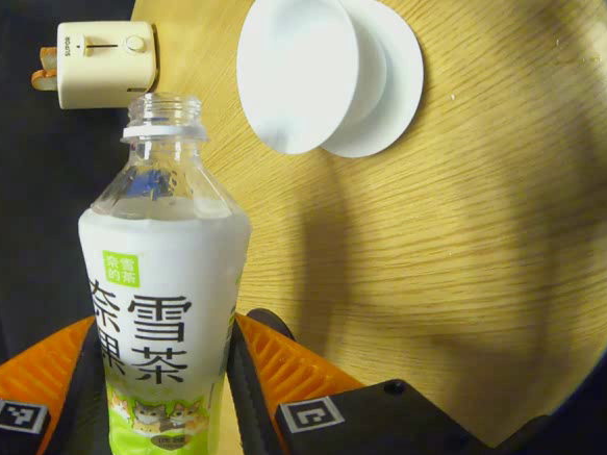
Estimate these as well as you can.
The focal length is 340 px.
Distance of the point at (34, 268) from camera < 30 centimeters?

Nope.

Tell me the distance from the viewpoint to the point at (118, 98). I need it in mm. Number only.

540

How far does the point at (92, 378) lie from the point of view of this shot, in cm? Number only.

8.5

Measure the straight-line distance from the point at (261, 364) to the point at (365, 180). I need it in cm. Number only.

14.4

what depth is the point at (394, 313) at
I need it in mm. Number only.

208

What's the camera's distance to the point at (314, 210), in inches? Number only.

10.1

